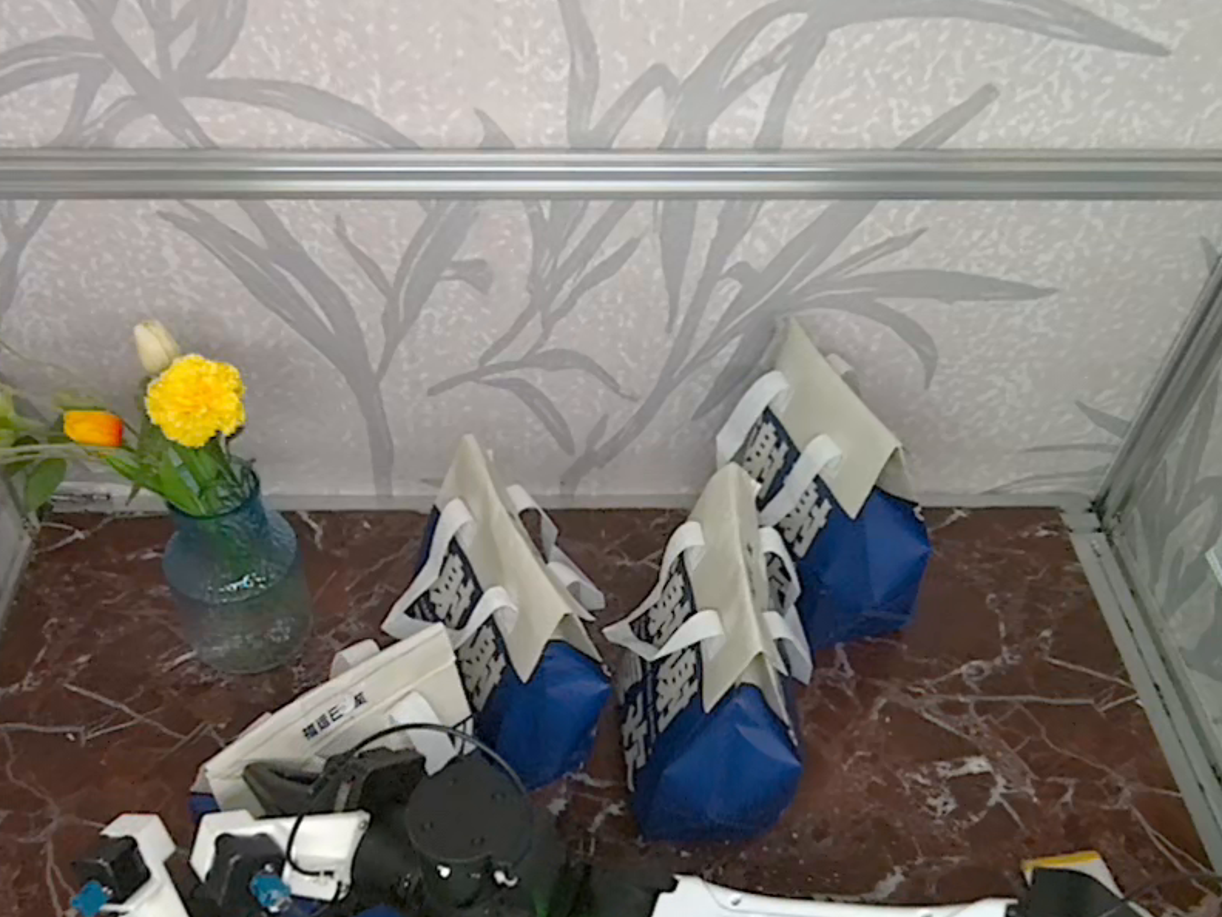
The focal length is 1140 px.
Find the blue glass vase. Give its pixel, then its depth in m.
(236, 590), 1.010 m
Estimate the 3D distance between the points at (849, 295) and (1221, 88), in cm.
32.8
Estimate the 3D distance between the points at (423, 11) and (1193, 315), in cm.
76.8
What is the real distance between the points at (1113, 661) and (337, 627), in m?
0.763
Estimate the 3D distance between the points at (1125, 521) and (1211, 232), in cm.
33.3
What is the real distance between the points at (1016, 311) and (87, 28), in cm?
86.0
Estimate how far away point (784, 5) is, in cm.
88.1
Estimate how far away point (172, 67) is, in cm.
91.3
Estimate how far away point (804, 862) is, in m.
0.971
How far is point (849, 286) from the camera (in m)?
1.071
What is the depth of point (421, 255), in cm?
104.9
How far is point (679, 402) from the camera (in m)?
1.186
